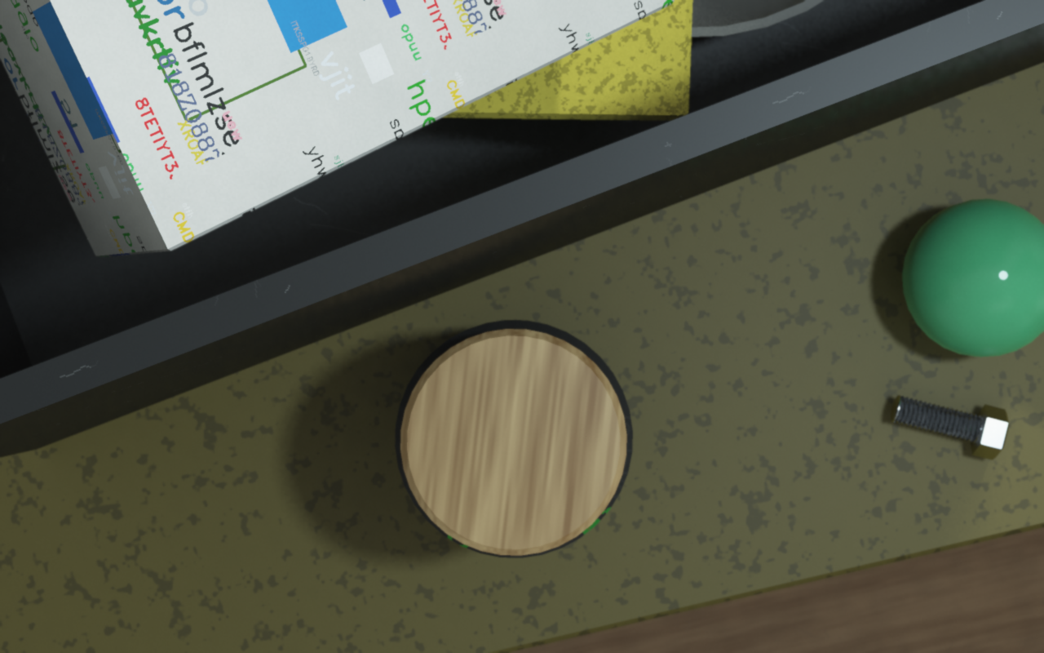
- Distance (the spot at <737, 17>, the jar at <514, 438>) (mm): 167
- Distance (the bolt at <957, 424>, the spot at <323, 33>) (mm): 286
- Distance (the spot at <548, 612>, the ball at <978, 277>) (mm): 186
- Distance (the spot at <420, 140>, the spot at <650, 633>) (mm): 980
